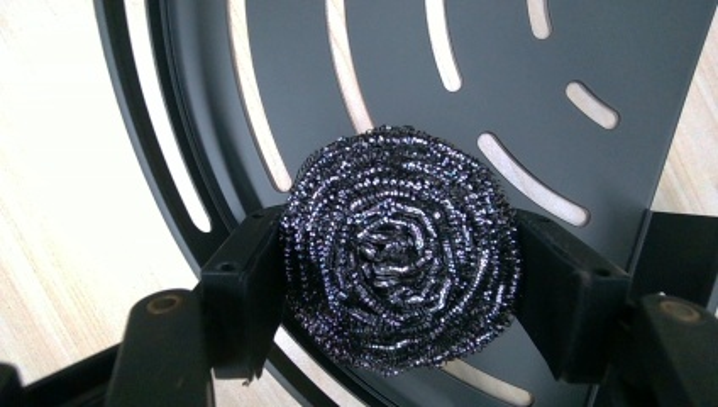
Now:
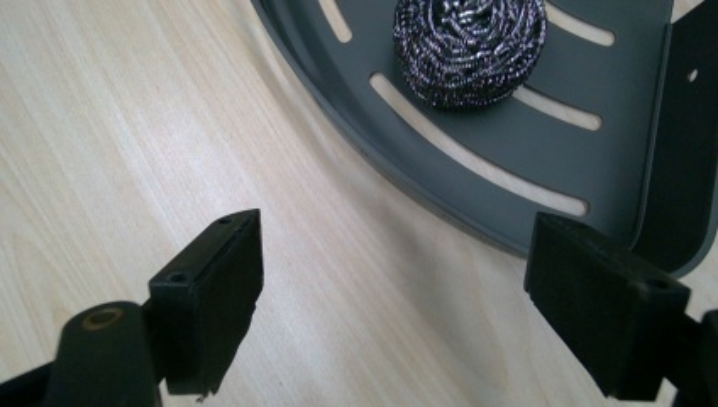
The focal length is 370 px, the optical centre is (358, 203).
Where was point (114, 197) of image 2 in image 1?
[18, 341]
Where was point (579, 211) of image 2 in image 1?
[524, 401]
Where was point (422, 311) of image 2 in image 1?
out of view
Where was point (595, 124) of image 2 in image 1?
hidden
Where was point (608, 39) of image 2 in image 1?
[581, 216]
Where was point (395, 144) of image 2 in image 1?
hidden
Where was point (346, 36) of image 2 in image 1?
[286, 184]
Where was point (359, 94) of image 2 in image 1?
hidden
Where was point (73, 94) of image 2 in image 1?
out of view
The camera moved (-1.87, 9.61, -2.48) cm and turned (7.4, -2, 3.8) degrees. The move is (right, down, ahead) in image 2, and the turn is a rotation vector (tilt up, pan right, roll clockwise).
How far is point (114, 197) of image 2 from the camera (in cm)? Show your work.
Same point in image 1: (18, 341)
Lens distortion: small
Without the rotation = (18, 341) rotated by (-7.4, 2, -3.8) degrees = (33, 416)
Shift in y = 416 − 197 = 219 px
Pixels from centre = 416 − 203 = 213 px
Depth = (focal length × move down − pixels from centre × move ahead) / shift = (370 × 9.61 − 213 × (-2.48)) / 219 = (3555.7 − (-528.24)) / 219 = 4083.94 / 219 = 18.6 cm
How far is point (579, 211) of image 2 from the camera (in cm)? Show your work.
Same point in image 1: (524, 401)
Lens distortion: small
Without the rotation = (524, 401) rotated by (-7.4, 2, -3.8) degrees = (570, 458)
Shift in y = 458 − 211 = 247 px
Pixels from centre = 458 − 203 = 255 px
Depth = (focal length × move down − pixels from centre × move ahead) / shift = (370 × 9.61 − 255 × (-2.48)) / 247 = (3555.7 − (-632.4)) / 247 = 4188.1 / 247 = 17.0 cm
